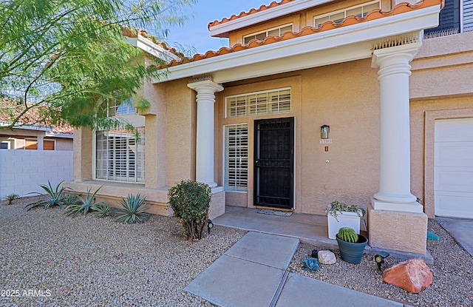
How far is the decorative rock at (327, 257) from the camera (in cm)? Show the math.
Edges: (317, 257), (336, 257)
Physical size ≈ 30.8 cm
Apparent size = 336 - 317 = 19 px
Focal length ≈ 220 px
Distance = focal length * physical size / apparent size = 220 * 30.8 / 19 = 356.6 cm
